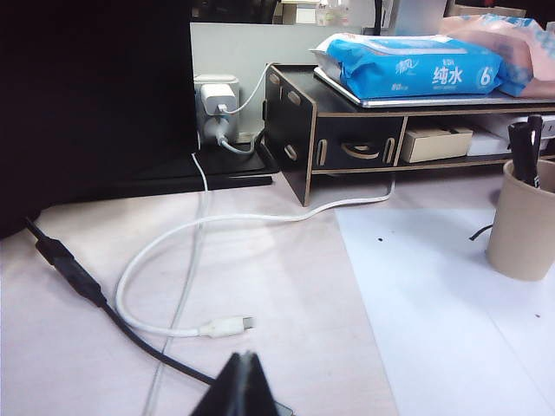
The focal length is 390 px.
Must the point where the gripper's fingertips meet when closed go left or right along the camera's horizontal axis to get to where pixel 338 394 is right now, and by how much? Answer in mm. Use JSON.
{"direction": "right", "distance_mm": 44}

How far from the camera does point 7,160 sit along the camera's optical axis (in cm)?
29.8

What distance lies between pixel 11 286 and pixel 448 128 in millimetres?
482

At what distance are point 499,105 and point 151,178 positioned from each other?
424 mm

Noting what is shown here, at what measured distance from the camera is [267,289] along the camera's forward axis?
333mm

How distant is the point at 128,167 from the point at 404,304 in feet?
0.94

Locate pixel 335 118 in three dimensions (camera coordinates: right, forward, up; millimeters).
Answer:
(52, 409, 94)

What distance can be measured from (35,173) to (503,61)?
0.50m

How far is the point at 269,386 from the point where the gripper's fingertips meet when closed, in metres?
0.18

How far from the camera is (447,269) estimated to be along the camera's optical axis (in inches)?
14.51

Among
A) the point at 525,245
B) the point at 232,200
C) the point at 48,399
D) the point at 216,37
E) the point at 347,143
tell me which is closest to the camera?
the point at 48,399

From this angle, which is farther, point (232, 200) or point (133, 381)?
point (232, 200)

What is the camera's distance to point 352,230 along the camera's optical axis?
1.372 feet

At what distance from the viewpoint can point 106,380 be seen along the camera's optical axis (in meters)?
0.25

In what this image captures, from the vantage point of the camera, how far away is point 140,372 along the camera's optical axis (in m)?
0.26

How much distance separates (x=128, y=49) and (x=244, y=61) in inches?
10.36

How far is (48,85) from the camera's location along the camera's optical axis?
0.987ft

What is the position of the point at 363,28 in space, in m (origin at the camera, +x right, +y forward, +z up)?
(0.119, 0.597, 0.273)

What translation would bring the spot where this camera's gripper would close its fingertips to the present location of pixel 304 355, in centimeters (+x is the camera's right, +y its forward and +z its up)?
(2.3, 18.3, -6.6)

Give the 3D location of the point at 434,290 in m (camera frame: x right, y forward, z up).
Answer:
(0.130, 0.343, -0.071)

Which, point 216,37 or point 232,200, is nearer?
point 232,200

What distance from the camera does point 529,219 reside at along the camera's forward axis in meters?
0.33

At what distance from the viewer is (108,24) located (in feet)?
1.05

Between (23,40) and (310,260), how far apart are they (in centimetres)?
28.3

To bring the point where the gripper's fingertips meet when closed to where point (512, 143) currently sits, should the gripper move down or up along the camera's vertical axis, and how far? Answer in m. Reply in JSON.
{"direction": "up", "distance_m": 0.091}

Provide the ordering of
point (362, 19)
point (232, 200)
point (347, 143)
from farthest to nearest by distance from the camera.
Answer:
point (362, 19) > point (232, 200) > point (347, 143)

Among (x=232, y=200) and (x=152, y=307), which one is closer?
(x=152, y=307)
